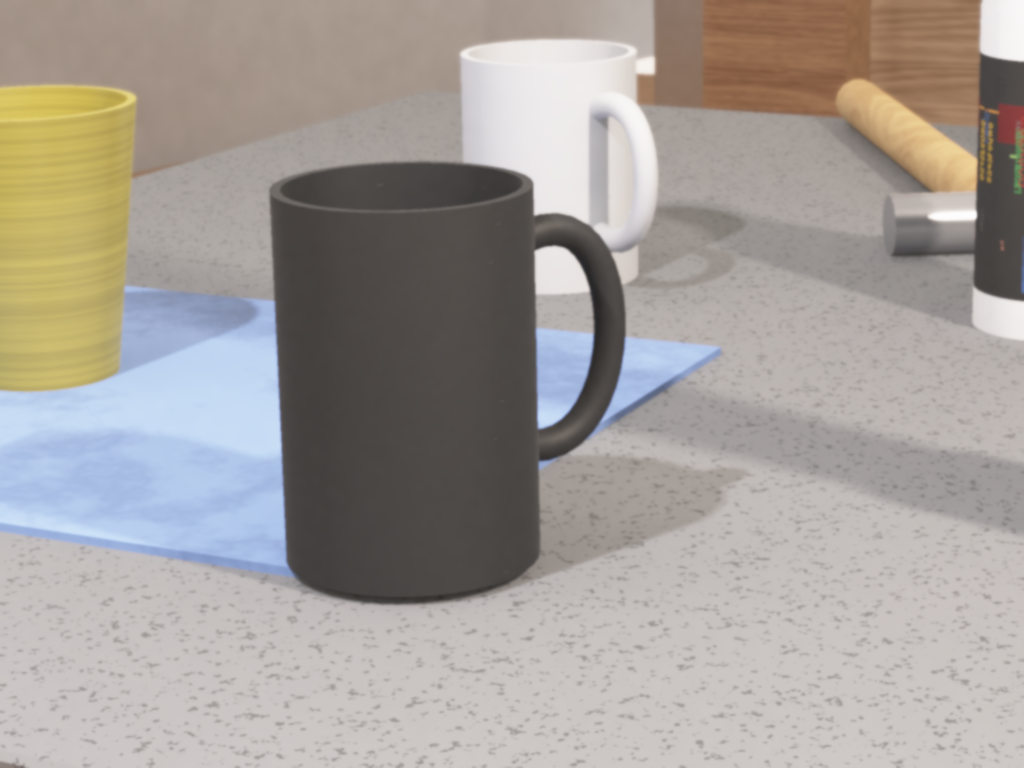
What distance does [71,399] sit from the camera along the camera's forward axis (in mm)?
919

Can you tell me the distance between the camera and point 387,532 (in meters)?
0.711

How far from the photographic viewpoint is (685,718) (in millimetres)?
637

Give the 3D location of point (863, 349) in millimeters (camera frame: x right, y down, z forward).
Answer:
(133, -13, 975)

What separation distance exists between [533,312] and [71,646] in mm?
158

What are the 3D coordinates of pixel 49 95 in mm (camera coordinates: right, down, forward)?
(-174, -108, 965)

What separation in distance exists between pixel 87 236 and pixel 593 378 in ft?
0.773

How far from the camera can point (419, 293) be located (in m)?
0.693

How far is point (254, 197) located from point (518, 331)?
1.929ft

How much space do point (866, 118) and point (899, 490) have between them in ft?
1.941

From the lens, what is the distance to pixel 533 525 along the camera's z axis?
2.417ft

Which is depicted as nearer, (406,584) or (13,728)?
(13,728)

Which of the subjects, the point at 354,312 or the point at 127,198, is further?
the point at 127,198

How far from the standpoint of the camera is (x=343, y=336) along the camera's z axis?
2.294 ft

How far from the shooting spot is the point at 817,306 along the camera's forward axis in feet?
3.417

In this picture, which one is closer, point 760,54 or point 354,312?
point 354,312

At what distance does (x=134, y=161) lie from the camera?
4736 mm
